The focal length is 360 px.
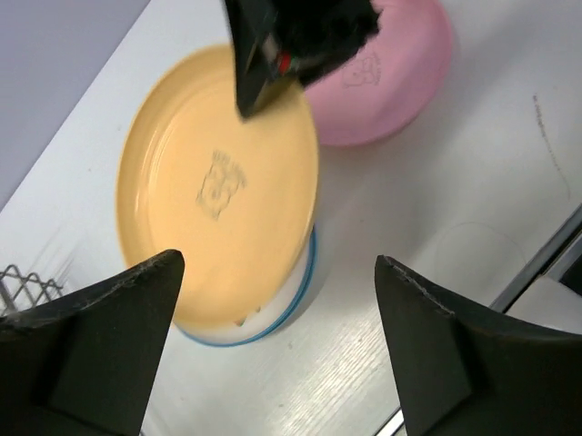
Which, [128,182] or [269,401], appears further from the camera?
[269,401]

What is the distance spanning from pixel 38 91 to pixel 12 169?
6.06 inches

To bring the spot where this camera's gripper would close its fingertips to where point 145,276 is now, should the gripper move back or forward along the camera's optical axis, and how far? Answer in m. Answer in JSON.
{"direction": "back", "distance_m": 0.034}

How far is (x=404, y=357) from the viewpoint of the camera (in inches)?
4.37

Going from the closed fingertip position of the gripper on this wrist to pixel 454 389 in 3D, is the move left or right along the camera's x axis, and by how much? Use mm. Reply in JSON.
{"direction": "right", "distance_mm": 42}

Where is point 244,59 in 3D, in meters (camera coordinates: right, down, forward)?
(-0.029, -0.099, 0.218)

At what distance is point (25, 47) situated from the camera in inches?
21.71

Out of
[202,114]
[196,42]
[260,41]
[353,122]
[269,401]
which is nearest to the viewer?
[260,41]

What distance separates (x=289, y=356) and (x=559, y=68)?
14.49 inches

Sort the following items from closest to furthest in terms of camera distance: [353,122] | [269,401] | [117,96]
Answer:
[269,401] < [353,122] < [117,96]

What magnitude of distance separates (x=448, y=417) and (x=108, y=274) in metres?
0.511

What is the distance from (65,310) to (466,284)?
1.006 ft

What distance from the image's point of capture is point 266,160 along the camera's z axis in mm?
241

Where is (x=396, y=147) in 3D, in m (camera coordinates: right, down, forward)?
(0.107, -0.075, 0.364)

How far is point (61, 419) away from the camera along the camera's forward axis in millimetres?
75

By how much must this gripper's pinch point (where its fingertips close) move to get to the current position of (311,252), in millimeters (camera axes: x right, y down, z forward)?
(27, 15, 217)

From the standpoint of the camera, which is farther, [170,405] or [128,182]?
[170,405]

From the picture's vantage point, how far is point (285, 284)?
37.1 cm

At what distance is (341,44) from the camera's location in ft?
0.607

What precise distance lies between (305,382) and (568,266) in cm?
24.9

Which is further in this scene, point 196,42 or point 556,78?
point 196,42

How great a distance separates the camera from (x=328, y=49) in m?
0.183

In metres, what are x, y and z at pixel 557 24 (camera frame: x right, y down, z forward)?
(0.246, -0.182, 0.326)

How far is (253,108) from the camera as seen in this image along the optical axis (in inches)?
9.23

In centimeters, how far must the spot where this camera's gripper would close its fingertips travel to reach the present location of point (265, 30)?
11.1

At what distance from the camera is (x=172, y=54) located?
0.558 metres

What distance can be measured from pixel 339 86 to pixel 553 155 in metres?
0.221
